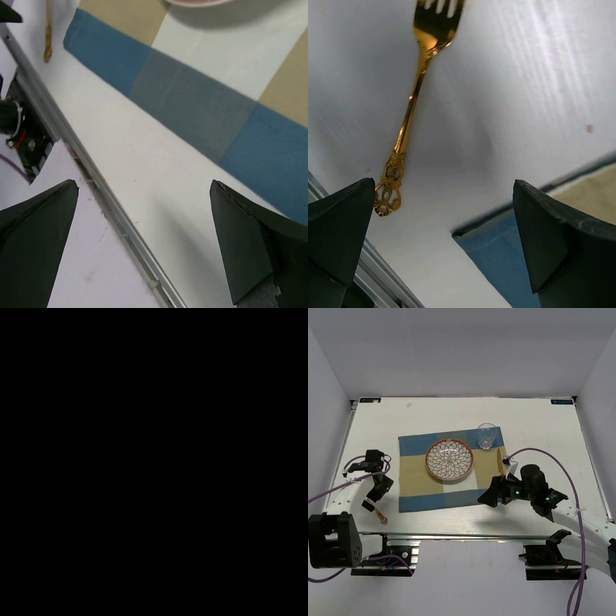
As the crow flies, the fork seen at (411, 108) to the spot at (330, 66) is 6.0 cm.
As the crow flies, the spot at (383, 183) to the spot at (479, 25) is 13.5 cm.
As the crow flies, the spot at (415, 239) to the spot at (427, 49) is 16.3 cm.
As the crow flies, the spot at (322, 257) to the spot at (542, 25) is 16.4 cm.
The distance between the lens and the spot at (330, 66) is 16.4 cm.
